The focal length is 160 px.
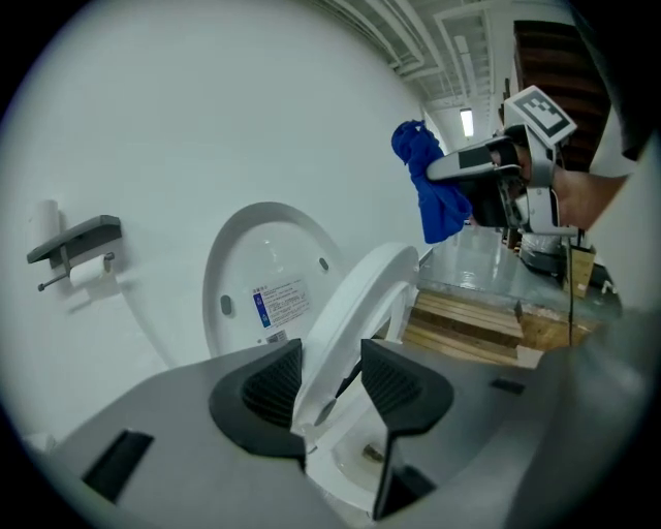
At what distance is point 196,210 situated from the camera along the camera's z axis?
0.323m

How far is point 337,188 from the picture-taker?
0.625m

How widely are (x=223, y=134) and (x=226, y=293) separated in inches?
17.70

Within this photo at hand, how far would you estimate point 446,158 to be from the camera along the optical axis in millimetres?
129

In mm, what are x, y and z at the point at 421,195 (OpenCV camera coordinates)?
(110, -82, 163)

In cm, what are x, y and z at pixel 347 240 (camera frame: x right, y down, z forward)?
(7.8, -10.8, 70.5)

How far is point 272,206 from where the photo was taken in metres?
0.324

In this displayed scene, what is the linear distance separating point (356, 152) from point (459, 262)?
5.664 ft

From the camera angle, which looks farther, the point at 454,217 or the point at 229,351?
the point at 229,351

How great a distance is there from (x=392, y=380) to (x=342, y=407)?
0.436 m

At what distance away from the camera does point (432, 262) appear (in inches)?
65.97

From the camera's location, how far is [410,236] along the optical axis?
49.27 inches

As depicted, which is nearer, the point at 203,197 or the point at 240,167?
the point at 203,197

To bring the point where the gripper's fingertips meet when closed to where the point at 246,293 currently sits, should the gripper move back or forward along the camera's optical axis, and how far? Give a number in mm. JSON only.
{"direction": "forward", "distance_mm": 190}

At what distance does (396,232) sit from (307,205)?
2.444 ft

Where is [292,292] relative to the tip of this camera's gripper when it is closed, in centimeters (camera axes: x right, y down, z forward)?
(-10.1, 1.9, 26.6)

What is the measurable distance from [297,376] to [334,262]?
0.374m

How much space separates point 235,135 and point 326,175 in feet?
1.170

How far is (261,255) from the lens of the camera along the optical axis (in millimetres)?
331

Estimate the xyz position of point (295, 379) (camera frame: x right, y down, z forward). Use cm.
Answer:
(-2.2, 7.3, 8.4)

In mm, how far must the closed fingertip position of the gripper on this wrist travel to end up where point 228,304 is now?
262

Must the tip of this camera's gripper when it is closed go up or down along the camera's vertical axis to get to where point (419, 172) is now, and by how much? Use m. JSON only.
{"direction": "up", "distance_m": 0.163}

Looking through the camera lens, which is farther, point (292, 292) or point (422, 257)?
point (422, 257)

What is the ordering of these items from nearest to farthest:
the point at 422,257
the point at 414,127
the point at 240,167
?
the point at 414,127 → the point at 240,167 → the point at 422,257

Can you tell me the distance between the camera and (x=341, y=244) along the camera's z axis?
685 mm

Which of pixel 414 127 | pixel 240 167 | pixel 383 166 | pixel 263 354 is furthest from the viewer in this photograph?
pixel 383 166

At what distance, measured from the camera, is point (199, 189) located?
31.8 cm
